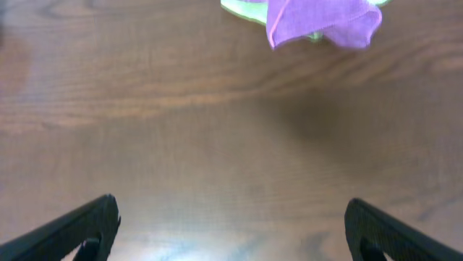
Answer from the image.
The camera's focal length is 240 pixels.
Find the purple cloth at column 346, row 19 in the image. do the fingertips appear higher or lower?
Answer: The fingertips are lower in the image.
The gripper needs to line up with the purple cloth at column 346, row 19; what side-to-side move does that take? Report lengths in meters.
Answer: Estimate: 0.145 m to the right.
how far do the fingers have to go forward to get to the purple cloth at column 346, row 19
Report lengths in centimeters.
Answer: Roughly 25.2 cm ahead of the tips.
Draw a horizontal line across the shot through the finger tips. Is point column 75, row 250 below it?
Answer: Yes.
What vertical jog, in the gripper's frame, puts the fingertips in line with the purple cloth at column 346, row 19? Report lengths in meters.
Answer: Shift 0.076 m up.
